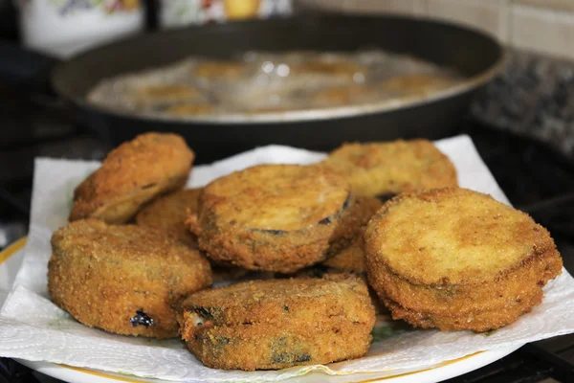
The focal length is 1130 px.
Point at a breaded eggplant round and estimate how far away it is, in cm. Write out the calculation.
Location: (279, 322)
Edge pixels: (182, 329), (373, 316)
Size in the image = √((373 - 182)² + (329 - 316)²) = 191 px
True size ≈ 7.3 cm
Depth = focal length · true size / size in the image = 1130 · 7.3 / 191 = 43.2 cm
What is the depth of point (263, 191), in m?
0.498
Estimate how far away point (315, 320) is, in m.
0.427
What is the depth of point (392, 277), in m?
0.445
